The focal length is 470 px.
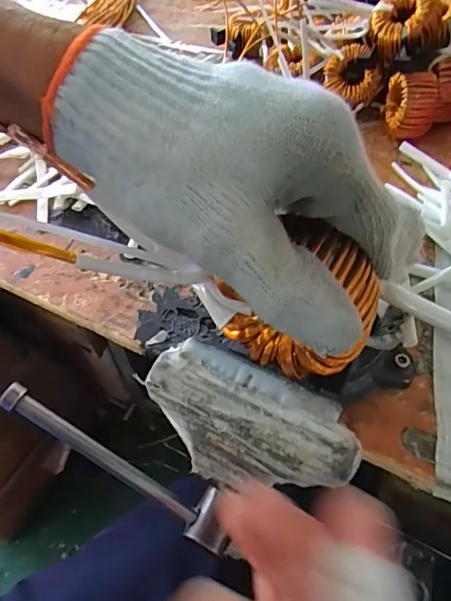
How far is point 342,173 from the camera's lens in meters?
0.169

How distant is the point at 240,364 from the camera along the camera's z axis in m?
0.228

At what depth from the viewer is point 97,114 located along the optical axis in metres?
0.161

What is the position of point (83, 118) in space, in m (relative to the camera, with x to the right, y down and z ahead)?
(-0.049, -0.063, 0.160)

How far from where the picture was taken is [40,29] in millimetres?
160

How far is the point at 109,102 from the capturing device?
0.527ft

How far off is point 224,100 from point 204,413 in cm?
13.9

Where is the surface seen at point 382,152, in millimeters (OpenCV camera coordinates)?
(186, -176, 554)

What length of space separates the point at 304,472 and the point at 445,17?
0.552 m

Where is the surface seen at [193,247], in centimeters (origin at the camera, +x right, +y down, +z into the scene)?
(-1.1, -1.9, 16.6)

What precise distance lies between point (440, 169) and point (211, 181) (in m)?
0.421

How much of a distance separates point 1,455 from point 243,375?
31.94 inches

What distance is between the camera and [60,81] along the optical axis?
15.9 centimetres

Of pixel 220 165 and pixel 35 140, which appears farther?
pixel 35 140

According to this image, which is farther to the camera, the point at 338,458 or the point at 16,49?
the point at 338,458

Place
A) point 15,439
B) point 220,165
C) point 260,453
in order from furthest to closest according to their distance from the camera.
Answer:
point 15,439 → point 260,453 → point 220,165

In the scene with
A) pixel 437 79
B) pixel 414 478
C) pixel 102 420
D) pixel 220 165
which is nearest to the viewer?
pixel 220 165

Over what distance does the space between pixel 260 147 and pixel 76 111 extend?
64 mm

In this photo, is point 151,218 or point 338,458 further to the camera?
point 338,458

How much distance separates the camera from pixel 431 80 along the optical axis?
510mm

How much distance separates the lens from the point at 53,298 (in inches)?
16.82

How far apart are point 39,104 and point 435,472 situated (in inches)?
12.59

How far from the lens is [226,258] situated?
163 millimetres
